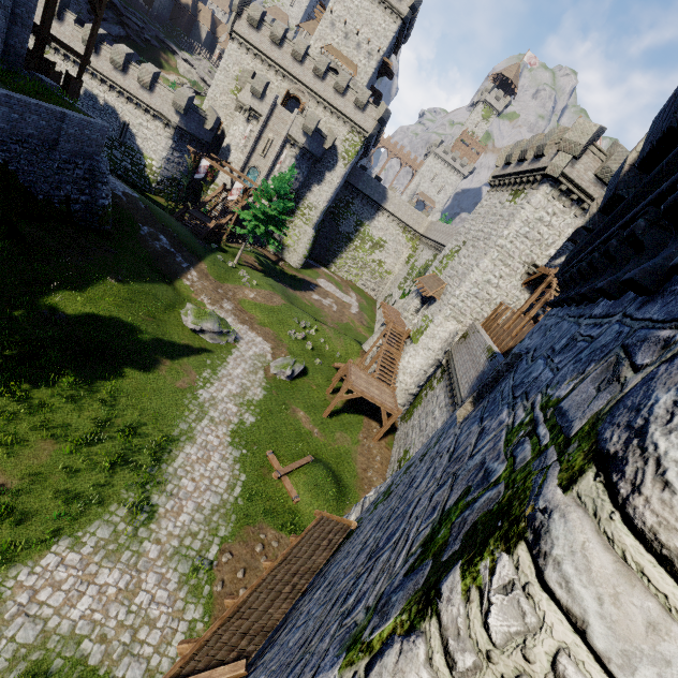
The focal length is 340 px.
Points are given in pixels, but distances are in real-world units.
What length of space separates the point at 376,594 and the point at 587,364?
2.45 meters

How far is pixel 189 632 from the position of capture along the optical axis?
10120mm

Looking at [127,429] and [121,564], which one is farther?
[127,429]

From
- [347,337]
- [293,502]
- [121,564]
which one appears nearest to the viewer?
[121,564]

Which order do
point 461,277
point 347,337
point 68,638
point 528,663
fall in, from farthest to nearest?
1. point 347,337
2. point 461,277
3. point 68,638
4. point 528,663

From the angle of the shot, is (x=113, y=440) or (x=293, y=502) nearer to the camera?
(x=113, y=440)

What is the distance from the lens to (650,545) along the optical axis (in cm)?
119

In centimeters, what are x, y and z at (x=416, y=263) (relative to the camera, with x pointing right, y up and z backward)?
(1144, 1113, -5060)

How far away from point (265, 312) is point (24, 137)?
60.2 ft

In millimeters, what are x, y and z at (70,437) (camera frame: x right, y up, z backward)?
(-9785, -3577, -12486)

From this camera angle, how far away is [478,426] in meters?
4.70

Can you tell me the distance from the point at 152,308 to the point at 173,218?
15.4 m

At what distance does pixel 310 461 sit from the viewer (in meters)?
18.5

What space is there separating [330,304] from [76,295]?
99.3 feet

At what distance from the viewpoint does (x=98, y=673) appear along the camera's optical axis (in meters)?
8.49

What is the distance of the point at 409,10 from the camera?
47490mm

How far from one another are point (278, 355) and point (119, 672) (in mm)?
19401

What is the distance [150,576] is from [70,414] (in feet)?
22.9

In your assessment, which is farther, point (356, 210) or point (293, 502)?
point (356, 210)

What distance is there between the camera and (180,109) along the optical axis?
36.8 m

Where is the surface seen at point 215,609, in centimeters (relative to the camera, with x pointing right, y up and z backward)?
(-396, -864, -1094)

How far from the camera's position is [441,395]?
22.1 m

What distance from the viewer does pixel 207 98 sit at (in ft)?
143
